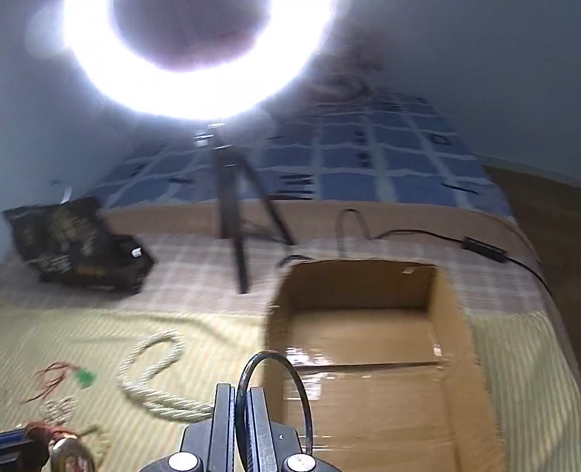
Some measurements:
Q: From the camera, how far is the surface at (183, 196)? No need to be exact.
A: Its depth is about 67 centimetres.
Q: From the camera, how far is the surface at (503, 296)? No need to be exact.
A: Its depth is about 38 centimetres.
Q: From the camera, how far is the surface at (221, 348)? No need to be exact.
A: Its depth is about 34 centimetres.
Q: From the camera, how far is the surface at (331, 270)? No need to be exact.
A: Its depth is about 35 centimetres.
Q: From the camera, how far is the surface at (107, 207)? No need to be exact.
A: Its depth is about 70 centimetres.
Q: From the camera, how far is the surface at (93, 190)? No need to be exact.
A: Its depth is about 81 centimetres.
